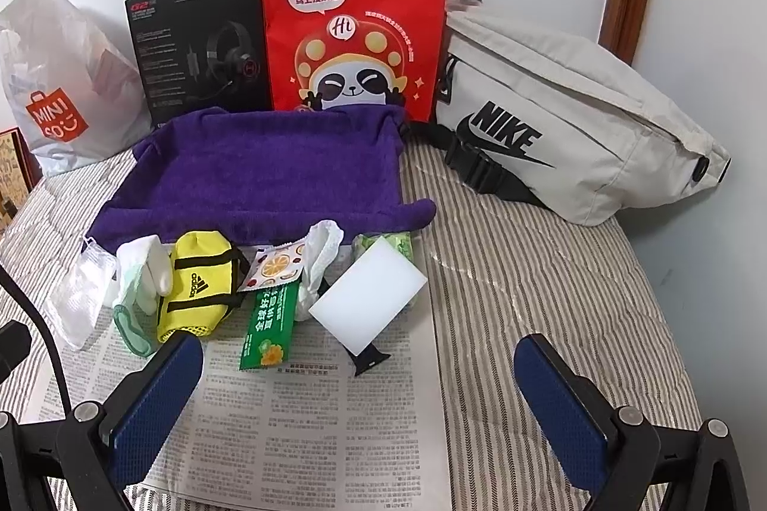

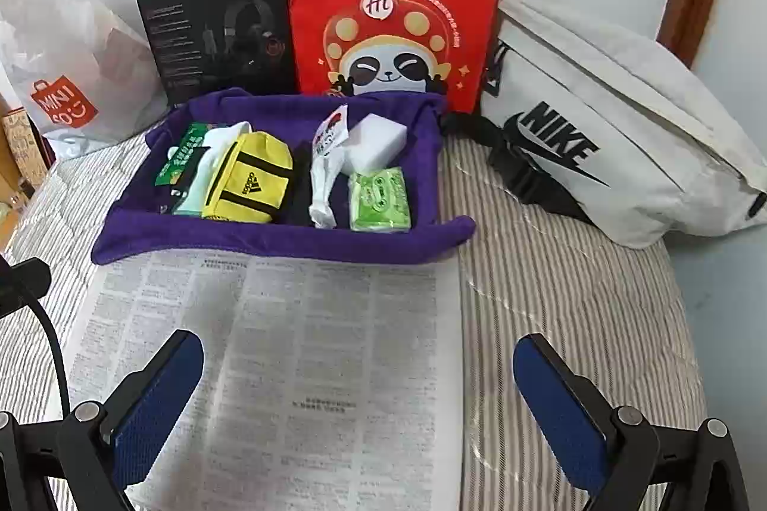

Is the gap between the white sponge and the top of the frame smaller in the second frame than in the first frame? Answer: yes
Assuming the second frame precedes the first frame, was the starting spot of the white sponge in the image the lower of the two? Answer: no
